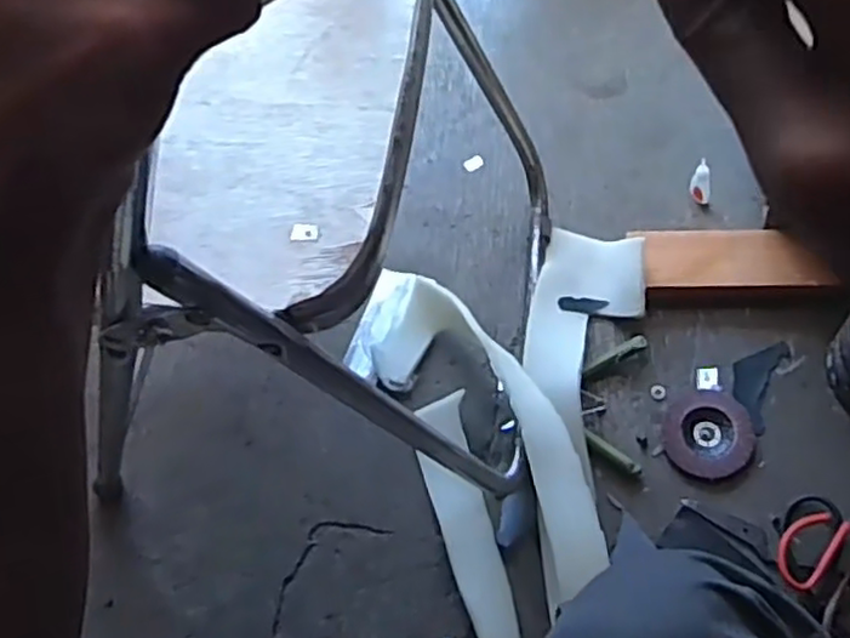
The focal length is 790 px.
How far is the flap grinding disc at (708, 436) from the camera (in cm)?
86.4
